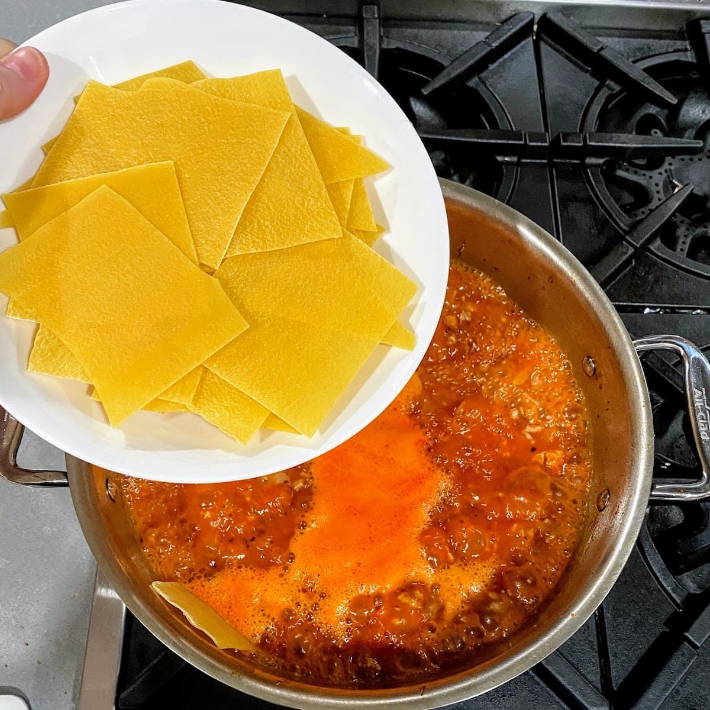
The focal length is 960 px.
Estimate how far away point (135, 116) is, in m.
0.44
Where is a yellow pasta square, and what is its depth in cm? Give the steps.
Position in the image: (180, 138)
Endpoints: (67, 125), (262, 170)
Size in the image = sqrt((262 - 67)^2 + (170 - 125)^2) = 200 px
Real size: about 9.3 cm
Distance = focal length * real size / size in the image = 960 * 9.3 / 200 = 44.6 cm
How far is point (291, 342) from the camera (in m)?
0.44
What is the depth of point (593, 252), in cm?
59.2
